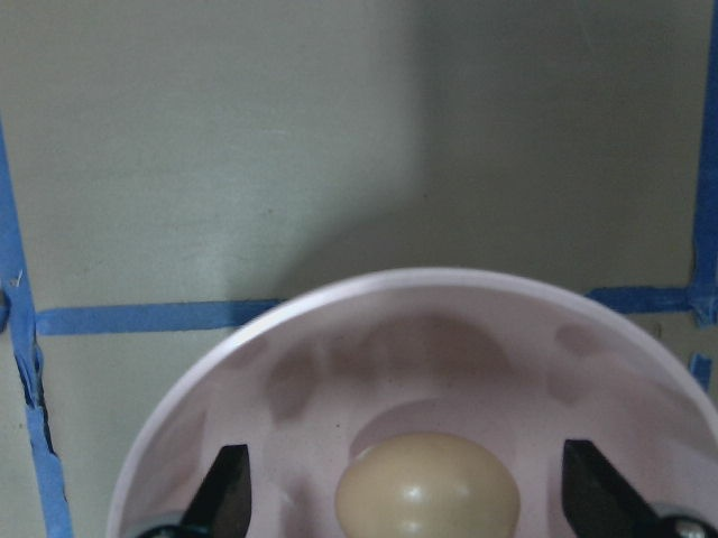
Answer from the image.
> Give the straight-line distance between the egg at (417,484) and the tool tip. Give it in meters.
0.010
